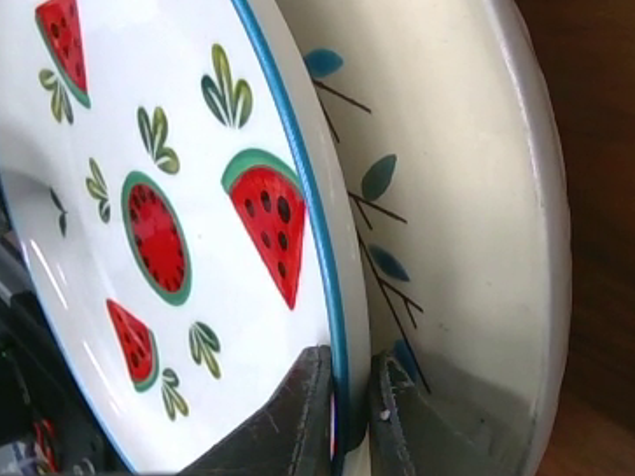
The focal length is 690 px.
From where the camera stands, is the spot at x=289, y=244 or the pale plate at x=459, y=182 closer? Use a full sentence.
Between the spot at x=289, y=244 and the pale plate at x=459, y=182, the lens is nearest to the pale plate at x=459, y=182.
Am I right that the spot at x=84, y=277 is closer to the camera than the spot at x=429, y=37, or not?
no
Camera distance of the spot at x=411, y=191 (cm)? Use a full sentence.
Looking through the camera, the spot at x=411, y=191 is about 13.4 centimetres away.
what depth is the spot at x=474, y=195 at
(in cm) Use a full sentence.
The spot at x=474, y=195 lies at roughly 12.4 centimetres from the camera.
Who's closer to the camera, the spot at x=195, y=165 or the spot at x=480, y=307? Use a full sentence.
Weighing the spot at x=195, y=165 against the spot at x=480, y=307 for camera distance, the nearer is the spot at x=480, y=307.
Measure the straight-line distance from the spot at x=429, y=37 to the pale plate at x=459, y=182. (in cm) Use a full sentence.
The direct distance between the spot at x=429, y=37 and the pale plate at x=459, y=182 works out to 2.7 centimetres.
